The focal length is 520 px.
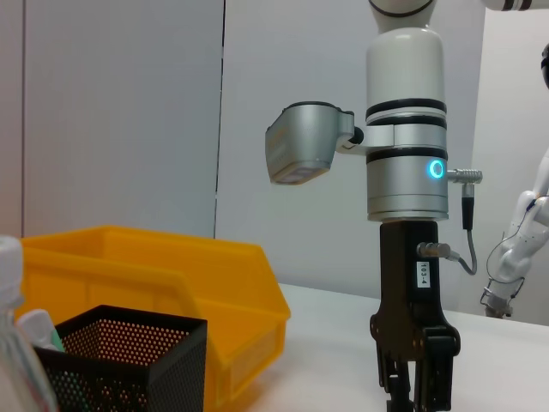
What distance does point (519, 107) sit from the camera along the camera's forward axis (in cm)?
236.5

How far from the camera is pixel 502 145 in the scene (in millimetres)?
2404

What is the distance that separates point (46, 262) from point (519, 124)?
2386mm

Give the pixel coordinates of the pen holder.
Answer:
(129, 360)

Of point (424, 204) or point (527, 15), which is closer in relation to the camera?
point (424, 204)

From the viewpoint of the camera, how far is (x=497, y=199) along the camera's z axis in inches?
95.88

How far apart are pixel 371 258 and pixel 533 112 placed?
1894mm

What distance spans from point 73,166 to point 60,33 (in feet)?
0.455

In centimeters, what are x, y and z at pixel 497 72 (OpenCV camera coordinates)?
(103.0, -61.2, 237.5)

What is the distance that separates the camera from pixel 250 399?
450 mm

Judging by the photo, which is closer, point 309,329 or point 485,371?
point 485,371

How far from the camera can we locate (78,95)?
22.71 inches

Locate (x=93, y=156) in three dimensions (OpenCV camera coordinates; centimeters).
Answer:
(-20.3, -6.0, 60.6)

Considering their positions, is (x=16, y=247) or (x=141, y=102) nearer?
(x=16, y=247)

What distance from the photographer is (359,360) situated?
553mm

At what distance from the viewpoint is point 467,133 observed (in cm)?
77.2

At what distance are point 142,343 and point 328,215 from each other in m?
0.562

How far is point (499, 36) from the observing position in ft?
7.736
